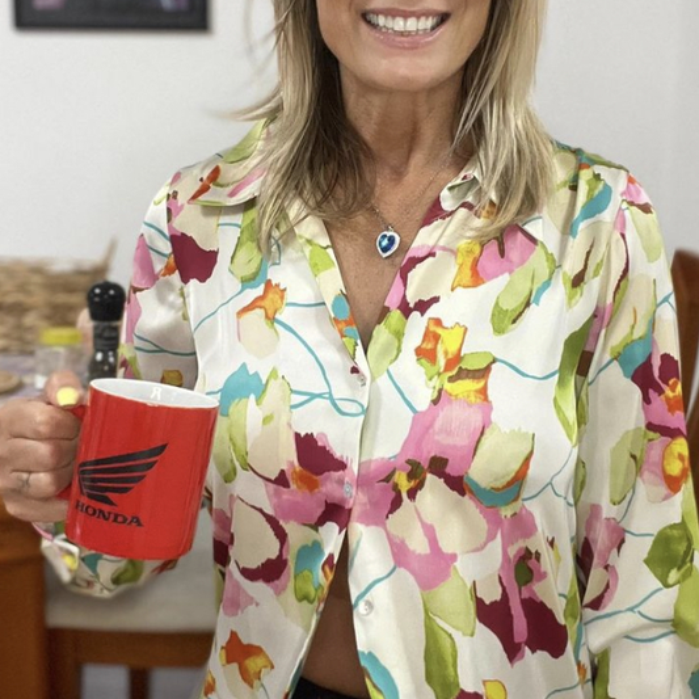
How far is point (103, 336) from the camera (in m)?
1.388
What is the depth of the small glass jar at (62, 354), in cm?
154.1
